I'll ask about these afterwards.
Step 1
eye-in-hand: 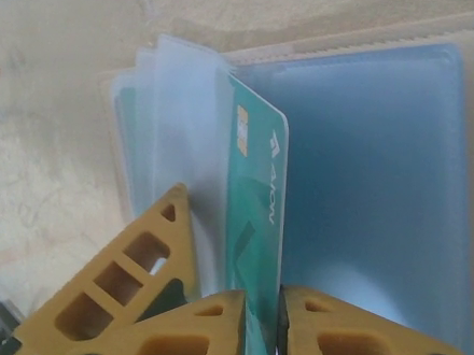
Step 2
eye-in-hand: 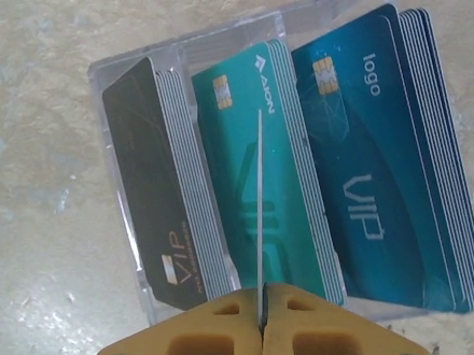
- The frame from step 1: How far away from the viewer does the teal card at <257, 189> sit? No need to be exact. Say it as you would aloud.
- Ten centimetres.
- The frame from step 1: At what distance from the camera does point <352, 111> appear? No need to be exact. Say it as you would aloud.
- Ten centimetres.
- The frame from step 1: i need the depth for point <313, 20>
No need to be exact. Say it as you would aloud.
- Ten centimetres.
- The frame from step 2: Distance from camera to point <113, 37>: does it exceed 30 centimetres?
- No.
